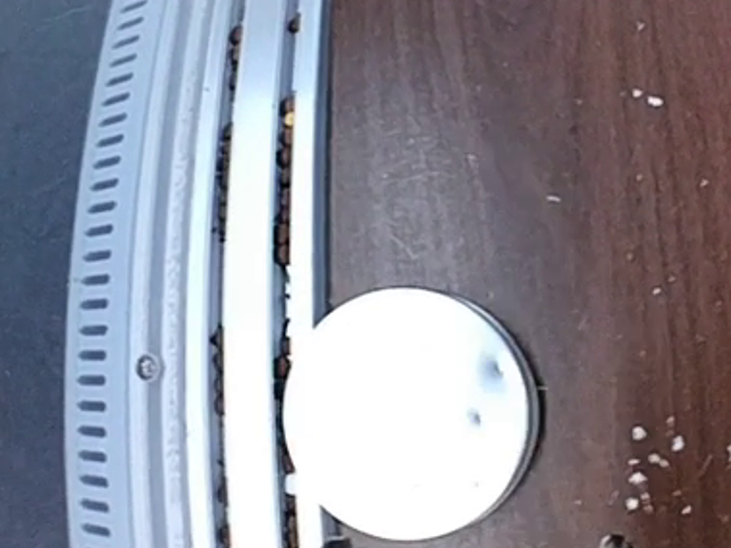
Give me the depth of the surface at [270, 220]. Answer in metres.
0.256 meters.
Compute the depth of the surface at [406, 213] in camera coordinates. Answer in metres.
0.236 meters.
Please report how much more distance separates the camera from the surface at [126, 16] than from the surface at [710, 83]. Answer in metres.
0.109 meters.
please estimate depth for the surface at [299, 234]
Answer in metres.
0.250 meters.
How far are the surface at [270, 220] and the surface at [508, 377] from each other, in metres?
0.111 meters.
